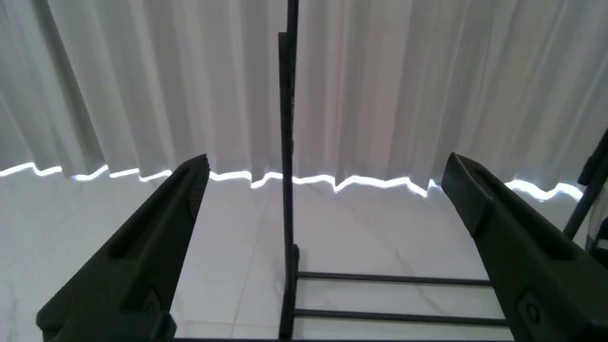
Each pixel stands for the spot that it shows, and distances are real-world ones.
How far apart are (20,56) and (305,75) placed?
1.161 metres

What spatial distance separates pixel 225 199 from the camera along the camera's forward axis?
4.434 feet

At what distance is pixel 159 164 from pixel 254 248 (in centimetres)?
72.6

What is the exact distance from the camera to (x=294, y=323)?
85.3cm

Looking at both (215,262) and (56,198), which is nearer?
(215,262)

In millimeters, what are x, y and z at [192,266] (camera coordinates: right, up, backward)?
(-356, -310, -1024)

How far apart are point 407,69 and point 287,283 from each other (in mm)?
938

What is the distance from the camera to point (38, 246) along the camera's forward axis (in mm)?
1077

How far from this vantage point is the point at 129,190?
4.551 ft

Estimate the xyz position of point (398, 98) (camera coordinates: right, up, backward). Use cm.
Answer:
(41.5, 31.5, -129.9)

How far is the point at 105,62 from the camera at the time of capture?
1261mm

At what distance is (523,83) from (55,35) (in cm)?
190.1

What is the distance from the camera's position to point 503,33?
3.778 ft

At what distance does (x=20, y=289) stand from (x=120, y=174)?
658mm

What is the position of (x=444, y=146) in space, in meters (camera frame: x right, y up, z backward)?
(0.656, 0.120, -1.401)

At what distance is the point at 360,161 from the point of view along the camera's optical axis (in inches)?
58.12

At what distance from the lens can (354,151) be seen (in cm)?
145.3

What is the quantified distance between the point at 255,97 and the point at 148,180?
646 mm

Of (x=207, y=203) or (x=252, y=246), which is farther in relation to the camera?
(x=207, y=203)

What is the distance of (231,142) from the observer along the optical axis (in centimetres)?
145.5

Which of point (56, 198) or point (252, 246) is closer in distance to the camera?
point (252, 246)
